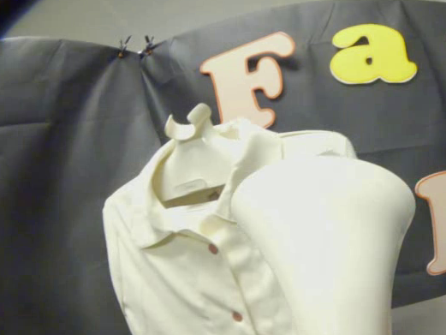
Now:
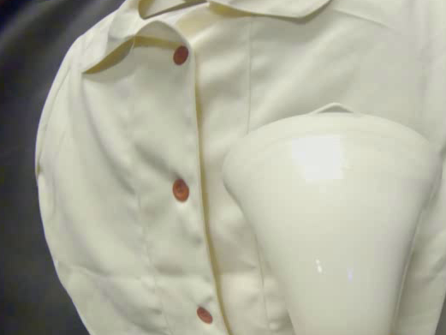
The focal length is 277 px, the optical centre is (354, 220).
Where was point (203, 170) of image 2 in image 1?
[248, 296]
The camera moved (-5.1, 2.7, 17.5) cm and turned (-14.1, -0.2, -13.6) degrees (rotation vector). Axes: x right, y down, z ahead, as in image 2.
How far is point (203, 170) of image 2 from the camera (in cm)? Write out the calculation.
Match in image 1: (248, 296)
Lens distortion: too large to triangulate
Depth by eye ≈ 13.4 cm
